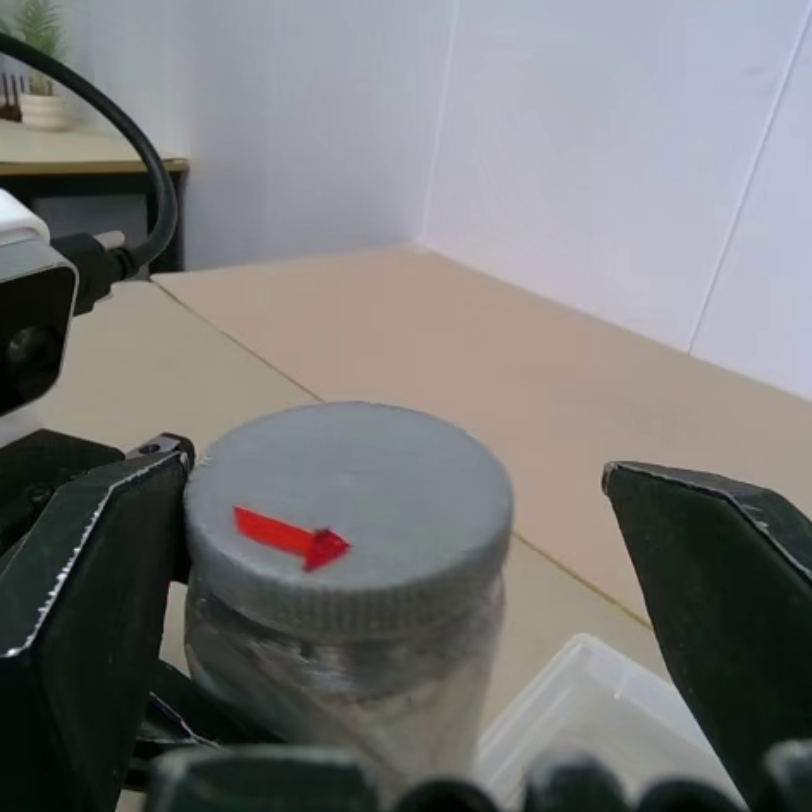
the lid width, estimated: 0.045 metres
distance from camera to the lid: 0.096 metres
